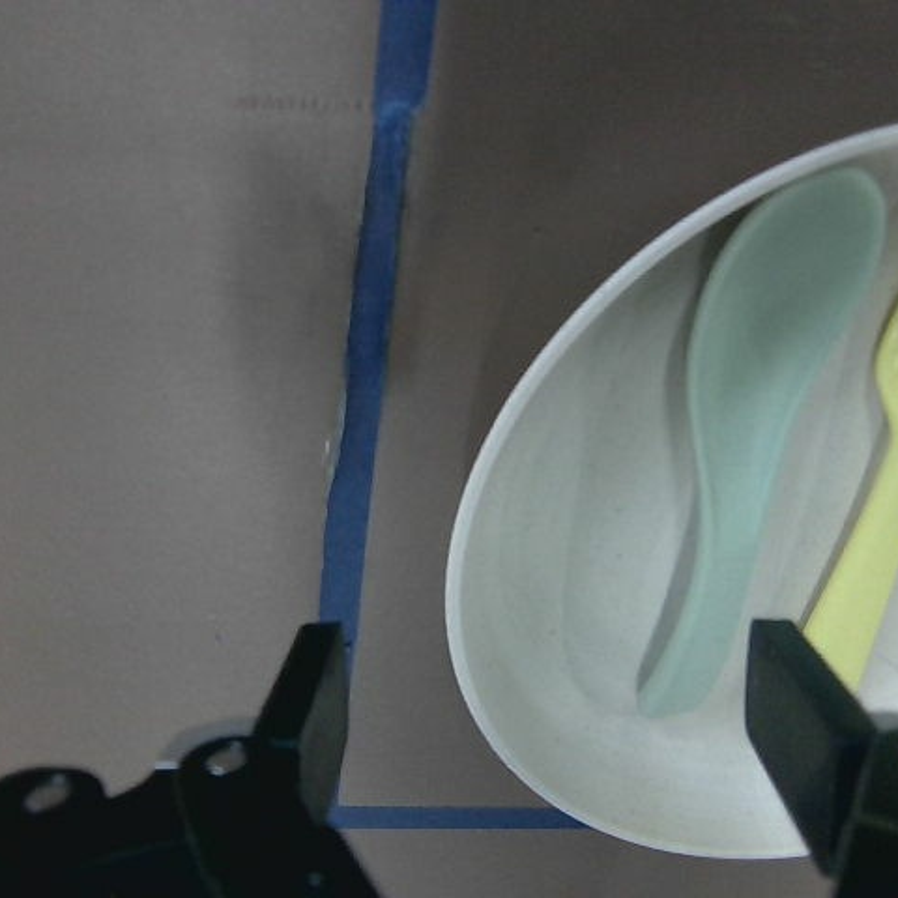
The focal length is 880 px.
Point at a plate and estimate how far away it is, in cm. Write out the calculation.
Pixel: (575, 515)
Edges: (575, 816), (846, 138)
Apparent size = √((846 − 575)² + (816 − 138)²) = 730 px
Real size ≈ 17.2 cm
Depth = focal length × real size ÷ apparent size = 880 × 17.2 ÷ 730 = 20.7 cm
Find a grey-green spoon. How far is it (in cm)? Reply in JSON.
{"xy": [788, 281], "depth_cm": 19.1}
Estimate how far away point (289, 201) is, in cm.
17.2
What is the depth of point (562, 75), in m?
0.17
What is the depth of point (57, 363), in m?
0.18
